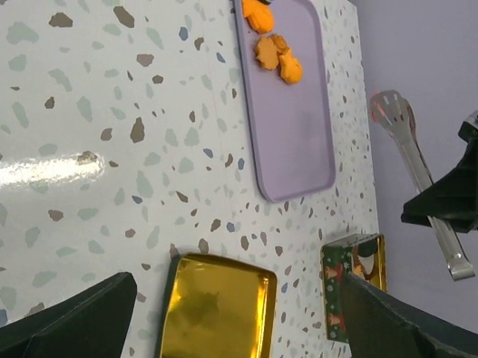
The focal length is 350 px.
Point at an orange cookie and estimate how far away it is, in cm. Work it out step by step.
Position in the image: (266, 52)
Edge pixels: (263, 36), (269, 70)
Span in the image = sqrt((269 - 263)^2 + (70 - 36)^2) = 35 px
Physical span: about 4.4 cm
Distance = focal length * physical span / span in the image = 350 * 4.4 / 35 = 44.0 cm
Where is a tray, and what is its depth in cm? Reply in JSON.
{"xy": [211, 355], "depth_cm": 39.3}
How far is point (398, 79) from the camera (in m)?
0.777
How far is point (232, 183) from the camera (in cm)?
42.9
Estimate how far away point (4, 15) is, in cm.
24.3
